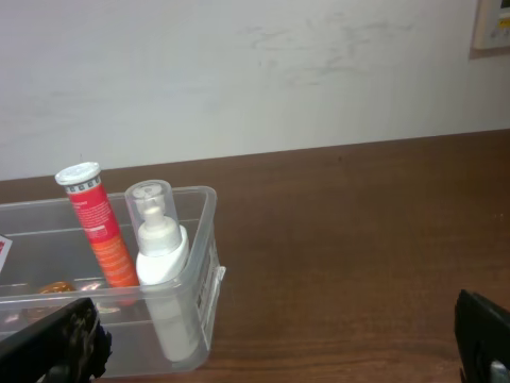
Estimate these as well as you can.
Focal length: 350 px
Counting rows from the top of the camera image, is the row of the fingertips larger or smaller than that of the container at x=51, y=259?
larger
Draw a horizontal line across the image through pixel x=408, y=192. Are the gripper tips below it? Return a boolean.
true
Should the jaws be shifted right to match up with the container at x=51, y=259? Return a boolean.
false
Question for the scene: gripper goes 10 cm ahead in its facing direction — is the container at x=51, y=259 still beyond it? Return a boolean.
true
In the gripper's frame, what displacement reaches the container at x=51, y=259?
left: 22.6 cm, then down: 14.7 cm, then forward: 22.7 cm
